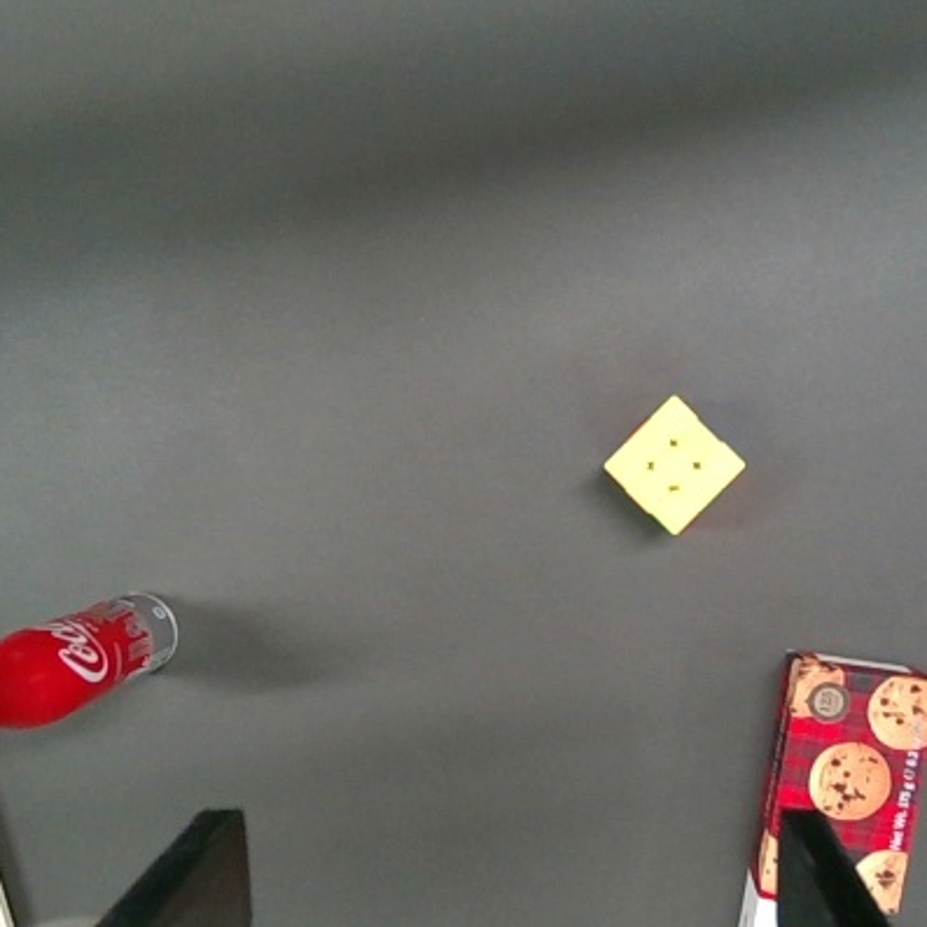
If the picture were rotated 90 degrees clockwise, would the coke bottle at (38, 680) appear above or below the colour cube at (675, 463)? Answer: Above
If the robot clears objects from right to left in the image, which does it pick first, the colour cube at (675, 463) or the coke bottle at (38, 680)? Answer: The colour cube
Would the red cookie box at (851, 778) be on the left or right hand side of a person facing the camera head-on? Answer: Left
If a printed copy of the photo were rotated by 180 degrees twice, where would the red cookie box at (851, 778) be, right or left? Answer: Right
